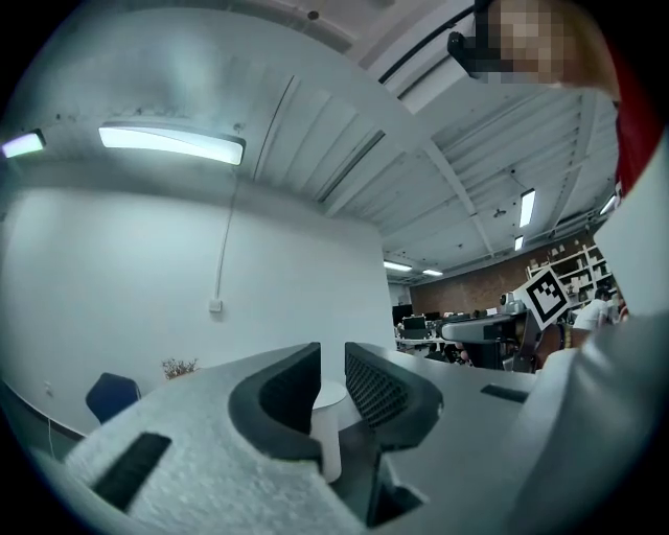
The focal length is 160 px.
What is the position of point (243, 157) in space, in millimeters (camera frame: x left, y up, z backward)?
(638, 767, -892)

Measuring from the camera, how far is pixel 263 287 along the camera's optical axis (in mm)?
1281

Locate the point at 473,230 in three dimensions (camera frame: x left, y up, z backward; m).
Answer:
(-2.841, 0.726, -2.564)

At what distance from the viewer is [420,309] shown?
5154 mm

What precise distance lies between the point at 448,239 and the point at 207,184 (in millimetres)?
4174

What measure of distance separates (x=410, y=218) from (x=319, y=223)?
1534mm

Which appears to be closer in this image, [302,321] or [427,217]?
[302,321]

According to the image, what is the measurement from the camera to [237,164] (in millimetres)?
920

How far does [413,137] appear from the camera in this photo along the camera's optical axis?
93.2 cm

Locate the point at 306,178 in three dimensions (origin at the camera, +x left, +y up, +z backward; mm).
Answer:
(299, 980, -1611)

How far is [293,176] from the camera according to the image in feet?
5.128

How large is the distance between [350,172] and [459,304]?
210.35 inches

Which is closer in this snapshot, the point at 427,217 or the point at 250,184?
the point at 250,184

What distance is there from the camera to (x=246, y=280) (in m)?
1.215

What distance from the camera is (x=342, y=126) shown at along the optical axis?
107.0 cm

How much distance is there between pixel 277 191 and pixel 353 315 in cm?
165.5

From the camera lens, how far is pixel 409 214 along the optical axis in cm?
227.2

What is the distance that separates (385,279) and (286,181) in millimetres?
1812

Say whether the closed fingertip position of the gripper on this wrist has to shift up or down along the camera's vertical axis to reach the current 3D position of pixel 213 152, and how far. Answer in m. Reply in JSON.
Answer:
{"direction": "up", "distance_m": 0.832}

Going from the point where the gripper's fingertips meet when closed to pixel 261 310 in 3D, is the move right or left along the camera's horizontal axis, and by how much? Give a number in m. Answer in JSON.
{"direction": "left", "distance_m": 0.600}

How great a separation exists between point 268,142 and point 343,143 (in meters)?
0.676

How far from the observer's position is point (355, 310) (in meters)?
1.736

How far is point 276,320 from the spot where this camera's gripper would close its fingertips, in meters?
1.307

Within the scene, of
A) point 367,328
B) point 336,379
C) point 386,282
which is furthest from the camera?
point 386,282

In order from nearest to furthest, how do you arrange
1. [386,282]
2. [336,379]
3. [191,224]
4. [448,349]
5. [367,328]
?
[191,224], [336,379], [367,328], [386,282], [448,349]

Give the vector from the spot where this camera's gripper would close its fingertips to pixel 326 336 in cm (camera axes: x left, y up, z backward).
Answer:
(7.6, -63.4, -133.2)
